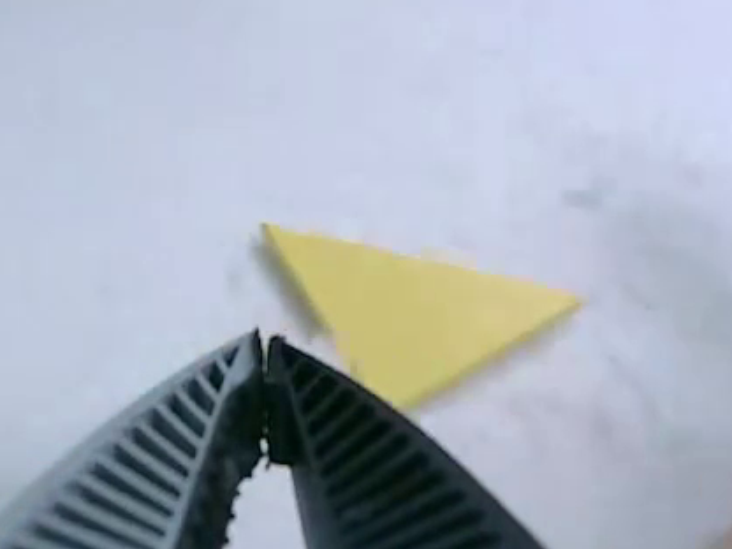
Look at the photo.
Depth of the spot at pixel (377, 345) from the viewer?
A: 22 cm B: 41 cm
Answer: A
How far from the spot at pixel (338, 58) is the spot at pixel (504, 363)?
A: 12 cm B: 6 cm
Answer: A
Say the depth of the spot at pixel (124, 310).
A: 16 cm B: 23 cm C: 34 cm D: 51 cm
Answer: B
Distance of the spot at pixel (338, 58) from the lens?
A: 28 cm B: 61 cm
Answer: A
